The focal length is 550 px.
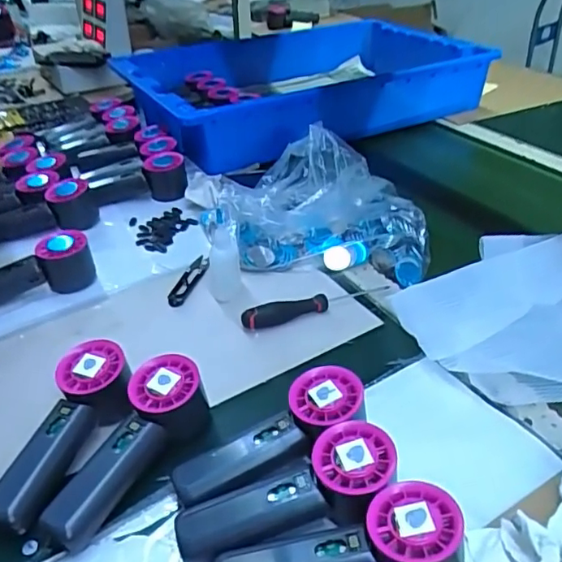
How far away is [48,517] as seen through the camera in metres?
0.38

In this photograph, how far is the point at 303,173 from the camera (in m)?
0.78

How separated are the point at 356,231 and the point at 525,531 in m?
0.39

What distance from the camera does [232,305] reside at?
0.60 metres

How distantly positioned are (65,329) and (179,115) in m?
0.40

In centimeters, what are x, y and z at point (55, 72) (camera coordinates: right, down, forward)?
(-53.4, -49.3, 130.9)

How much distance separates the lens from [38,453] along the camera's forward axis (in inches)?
16.86

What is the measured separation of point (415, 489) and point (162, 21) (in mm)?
1671

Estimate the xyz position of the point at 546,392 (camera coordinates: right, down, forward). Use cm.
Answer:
(22.9, 9.6, 47.6)

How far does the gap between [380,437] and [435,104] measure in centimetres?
79.0

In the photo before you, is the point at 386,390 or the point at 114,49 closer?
the point at 386,390

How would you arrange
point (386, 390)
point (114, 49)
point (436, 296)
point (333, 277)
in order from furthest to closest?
point (114, 49) → point (333, 277) → point (436, 296) → point (386, 390)

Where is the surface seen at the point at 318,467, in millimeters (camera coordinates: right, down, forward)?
(26, 127, 378)

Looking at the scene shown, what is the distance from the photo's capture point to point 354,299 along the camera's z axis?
0.59 meters

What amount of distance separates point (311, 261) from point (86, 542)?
14.68 inches

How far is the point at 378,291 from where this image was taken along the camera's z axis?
0.60 m

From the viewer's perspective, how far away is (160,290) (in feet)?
2.05

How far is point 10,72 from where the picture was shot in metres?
1.44

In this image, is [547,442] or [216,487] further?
[547,442]

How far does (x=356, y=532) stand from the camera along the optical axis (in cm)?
34.7

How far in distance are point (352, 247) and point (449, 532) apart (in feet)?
1.22

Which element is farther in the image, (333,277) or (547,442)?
(333,277)

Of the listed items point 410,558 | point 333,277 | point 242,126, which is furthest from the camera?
point 242,126
